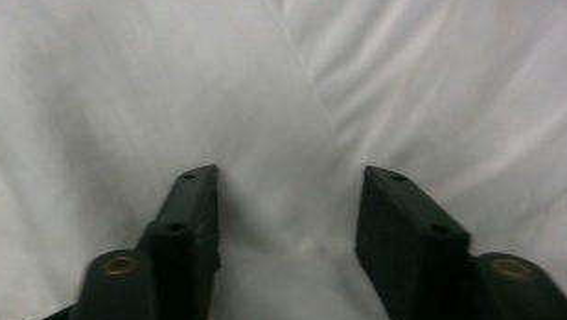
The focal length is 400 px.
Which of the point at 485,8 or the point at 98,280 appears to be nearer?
the point at 98,280

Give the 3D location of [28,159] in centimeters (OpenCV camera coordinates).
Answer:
(-9.6, -0.1, 14.3)

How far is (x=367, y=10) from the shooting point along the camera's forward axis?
0.171m

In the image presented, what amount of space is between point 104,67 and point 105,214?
0.211ft

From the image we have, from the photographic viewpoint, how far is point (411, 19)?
6.69 inches

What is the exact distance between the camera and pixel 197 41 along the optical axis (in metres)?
0.167

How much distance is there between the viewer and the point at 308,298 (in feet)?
0.376

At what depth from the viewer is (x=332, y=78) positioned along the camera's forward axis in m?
0.162

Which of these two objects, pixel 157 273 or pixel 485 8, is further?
pixel 485 8

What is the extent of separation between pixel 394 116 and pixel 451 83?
0.091 ft

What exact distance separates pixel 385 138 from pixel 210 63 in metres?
0.075

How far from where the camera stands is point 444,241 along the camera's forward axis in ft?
0.248

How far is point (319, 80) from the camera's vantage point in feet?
0.530

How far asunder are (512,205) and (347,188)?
5.2 centimetres

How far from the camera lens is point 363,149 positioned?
5.82 inches

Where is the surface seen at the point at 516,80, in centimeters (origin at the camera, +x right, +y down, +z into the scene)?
(9.0, -3.1, 16.4)

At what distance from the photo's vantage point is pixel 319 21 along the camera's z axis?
170mm

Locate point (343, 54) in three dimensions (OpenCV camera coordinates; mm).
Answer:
(23, -42, 165)

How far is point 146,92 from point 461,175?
121 millimetres

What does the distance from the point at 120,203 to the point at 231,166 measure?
0.044 meters

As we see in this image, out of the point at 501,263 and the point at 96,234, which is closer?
the point at 501,263
